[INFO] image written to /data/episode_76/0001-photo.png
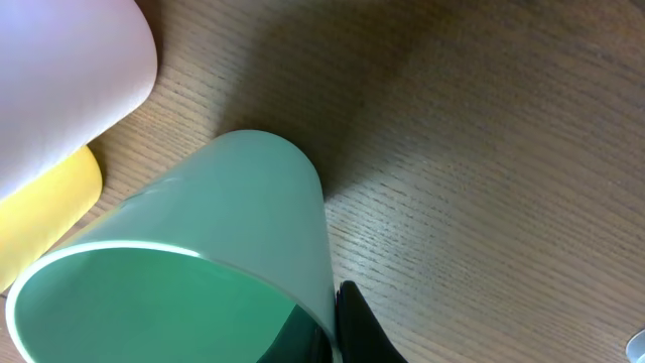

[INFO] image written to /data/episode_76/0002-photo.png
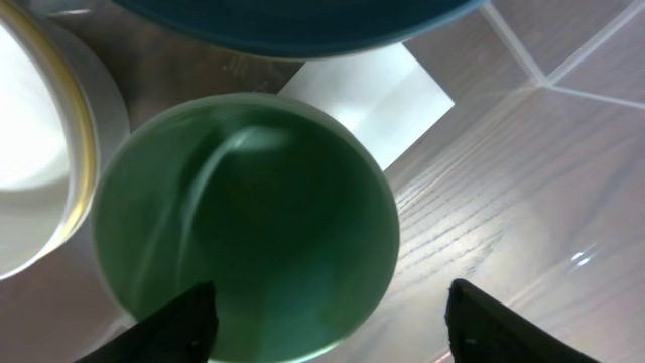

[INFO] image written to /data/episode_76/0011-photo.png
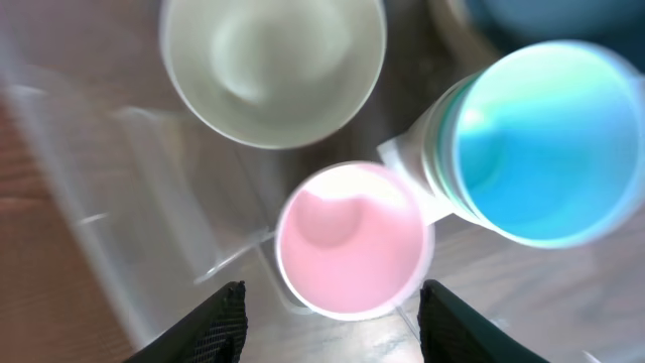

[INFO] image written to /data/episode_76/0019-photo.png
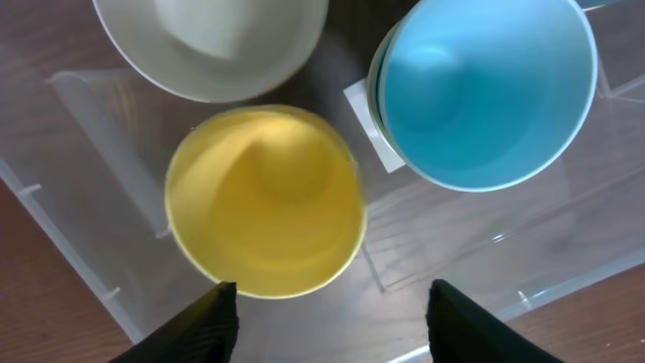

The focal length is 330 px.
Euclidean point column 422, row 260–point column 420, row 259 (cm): 0.2
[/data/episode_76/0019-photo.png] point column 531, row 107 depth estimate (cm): 13.2
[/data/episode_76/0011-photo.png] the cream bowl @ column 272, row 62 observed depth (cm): 22.3
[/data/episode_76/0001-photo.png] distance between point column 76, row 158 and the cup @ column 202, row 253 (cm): 13.3
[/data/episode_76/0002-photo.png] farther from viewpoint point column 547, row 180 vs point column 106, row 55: point column 547, row 180
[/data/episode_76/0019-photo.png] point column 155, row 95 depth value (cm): 24.5
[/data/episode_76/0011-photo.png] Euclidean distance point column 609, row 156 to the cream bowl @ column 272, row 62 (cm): 19.0
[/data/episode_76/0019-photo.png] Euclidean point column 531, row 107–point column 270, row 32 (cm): 16.5
